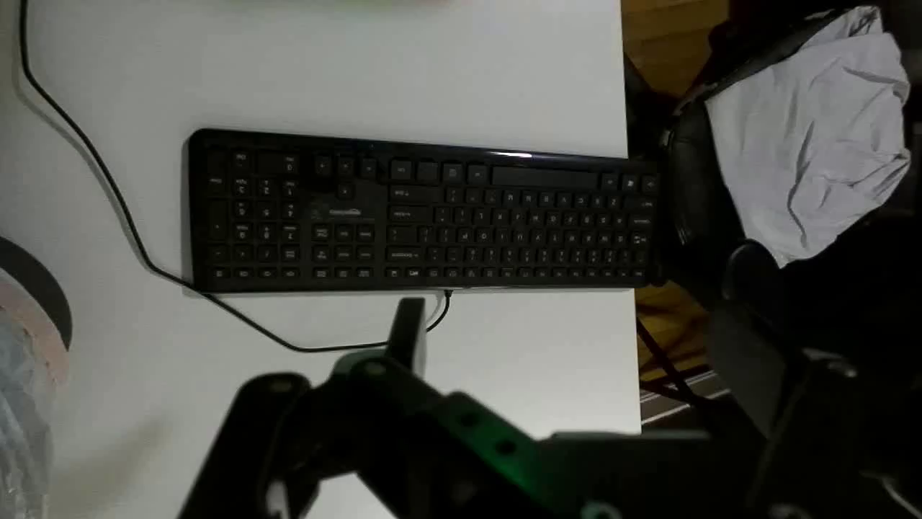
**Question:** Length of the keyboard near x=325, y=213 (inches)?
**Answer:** 17.4 inches

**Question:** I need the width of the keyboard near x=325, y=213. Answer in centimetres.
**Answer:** 13.4 centimetres

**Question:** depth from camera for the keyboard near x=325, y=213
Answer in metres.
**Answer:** 0.464 metres

